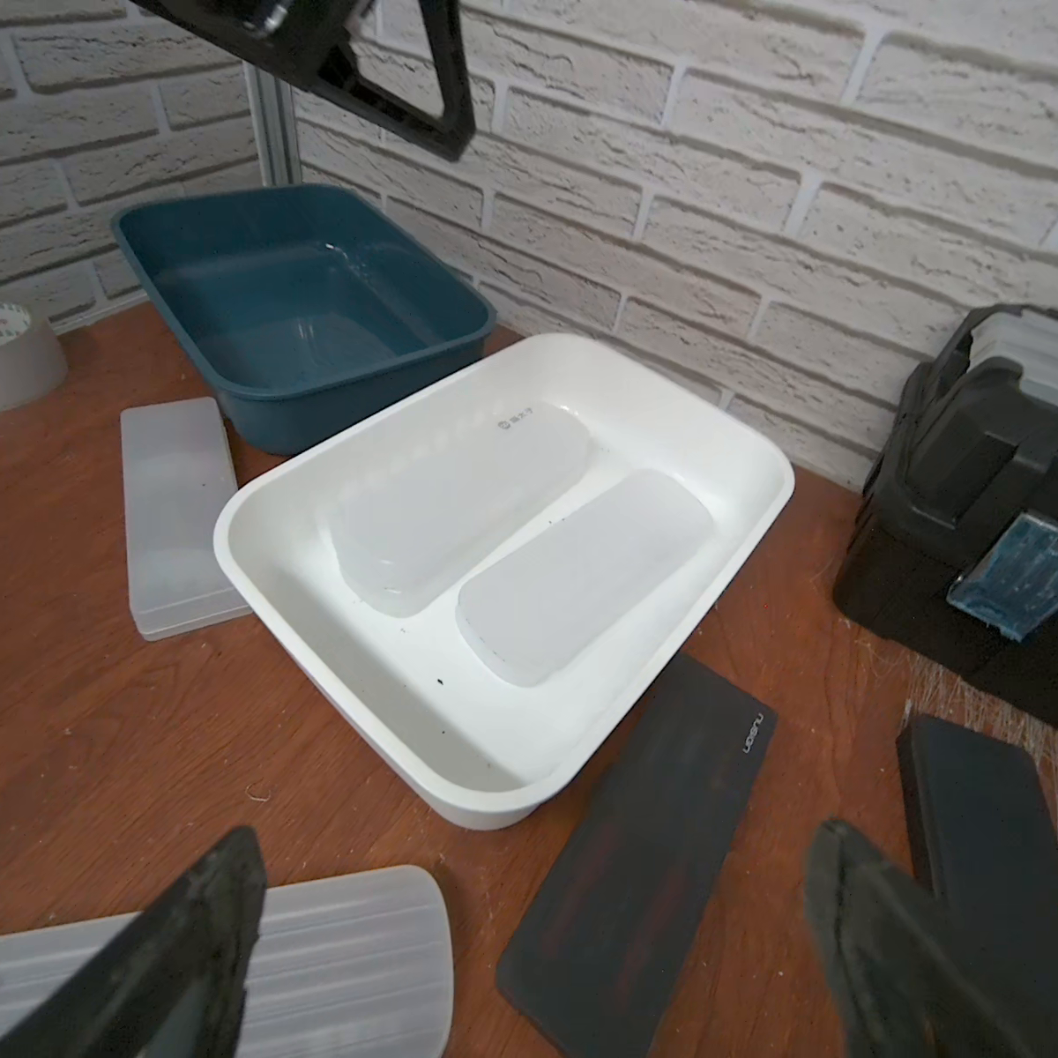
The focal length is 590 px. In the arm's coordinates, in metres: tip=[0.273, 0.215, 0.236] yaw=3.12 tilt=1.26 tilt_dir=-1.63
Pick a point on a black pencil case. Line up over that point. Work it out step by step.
Black pencil case: at (651, 842)
Going straight down, the gripper lands at: (472, 1052)
Gap right in the image ≈ 0.082 m
Gap up in the image ≈ 0.077 m
Image right, in the arm's axes = (cos(yaw), sin(yaw)) = (cos(3.12), sin(3.12)) = (-1.000, 0.022)
Image up, in the arm's axes = (-sin(yaw), cos(yaw)) = (-0.022, -1.000)
Move = gap right * image right + gap up * image up = 0.082 * (-1.000, 0.022) + 0.077 * (-0.022, -1.000) = (-0.084, -0.075) m
New position = tip + move = (0.273, 0.215) + (-0.084, -0.075) = (0.189, 0.140) m
Distance to move = sqrt((-0.084)^2 + (-0.075)^2) = 0.113 m
Lined up to begin with (within 0.02 m)? 0.113 >= 0.02, so no
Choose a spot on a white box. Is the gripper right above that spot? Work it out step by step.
White box: at (177, 513)
Going straight down, the gripper lands at: (472, 1052)
Gap right in the image ≈ -0.224 m
Gap up in the image ≈ 0.253 m
Image right, in the arm's axes = (cos(yaw), sin(yaw)) = (cos(3.12), sin(3.12)) = (-1.000, 0.022)
Image up, in the arm's axes = (-sin(yaw), cos(yaw)) = (-0.022, -1.000)
Move = gap right * image right + gap up * image up = -0.224 * (-1.000, 0.022) + 0.253 * (-0.022, -1.000) = (0.218, -0.258) m
New position = tip + move = (0.273, 0.215) + (0.218, -0.258) = (0.491, -0.043) m
Distance to move = sqrt(0.218^2 + (-0.258)^2) = 0.338 m
Lined up (within 0.02 m)? 0.338 >= 0.02, so no
